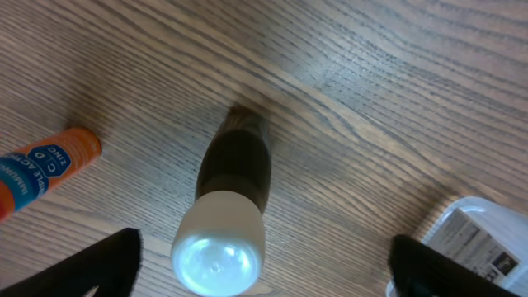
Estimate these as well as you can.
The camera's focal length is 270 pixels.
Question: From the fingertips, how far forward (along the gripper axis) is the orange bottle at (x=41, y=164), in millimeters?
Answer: The orange bottle at (x=41, y=164) is 52 mm ahead.

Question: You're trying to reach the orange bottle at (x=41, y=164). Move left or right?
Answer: Left, as far as I can tell.

